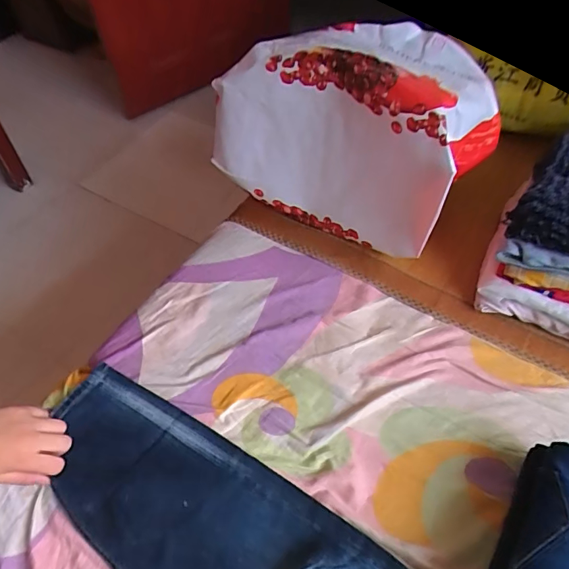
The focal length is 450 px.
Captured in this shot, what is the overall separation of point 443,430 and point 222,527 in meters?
0.30

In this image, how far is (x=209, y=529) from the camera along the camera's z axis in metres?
0.51

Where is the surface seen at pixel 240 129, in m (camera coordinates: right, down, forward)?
(-0.072, -0.256, 0.741)

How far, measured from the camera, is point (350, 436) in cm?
57.3

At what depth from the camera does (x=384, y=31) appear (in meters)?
0.73

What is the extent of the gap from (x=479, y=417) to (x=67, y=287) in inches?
53.04

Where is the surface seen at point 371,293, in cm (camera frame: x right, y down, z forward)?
(13.6, 1.4, 70.4)

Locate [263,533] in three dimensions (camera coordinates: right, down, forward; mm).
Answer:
(-24, 280, 506)

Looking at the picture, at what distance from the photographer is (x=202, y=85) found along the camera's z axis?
182.6 centimetres

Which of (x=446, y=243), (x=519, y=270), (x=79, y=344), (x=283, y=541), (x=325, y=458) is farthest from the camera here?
(x=79, y=344)

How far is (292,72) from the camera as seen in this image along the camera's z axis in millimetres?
627

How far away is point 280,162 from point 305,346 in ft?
1.07

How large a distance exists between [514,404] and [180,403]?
0.44 metres

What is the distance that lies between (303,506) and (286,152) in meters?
0.53

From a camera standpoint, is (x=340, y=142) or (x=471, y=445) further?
(x=340, y=142)

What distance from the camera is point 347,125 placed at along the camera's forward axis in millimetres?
643

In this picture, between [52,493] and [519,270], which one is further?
[519,270]

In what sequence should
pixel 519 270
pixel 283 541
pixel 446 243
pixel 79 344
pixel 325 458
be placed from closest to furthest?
pixel 283 541
pixel 325 458
pixel 519 270
pixel 446 243
pixel 79 344

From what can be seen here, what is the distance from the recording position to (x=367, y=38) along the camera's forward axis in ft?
2.40

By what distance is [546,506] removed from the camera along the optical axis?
0.47 meters

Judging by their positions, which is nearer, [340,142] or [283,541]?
[283,541]

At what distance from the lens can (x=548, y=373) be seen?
62.1 centimetres

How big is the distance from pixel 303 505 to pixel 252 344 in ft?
0.72
